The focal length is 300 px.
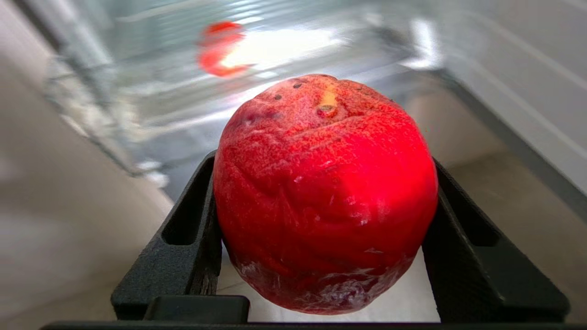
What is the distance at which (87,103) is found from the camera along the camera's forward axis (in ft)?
1.156

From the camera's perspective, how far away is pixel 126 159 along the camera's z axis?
36.7cm

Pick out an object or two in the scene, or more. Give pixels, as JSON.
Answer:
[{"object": "red apple", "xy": [323, 196]}]

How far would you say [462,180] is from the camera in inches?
48.05

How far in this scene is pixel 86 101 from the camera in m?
0.349
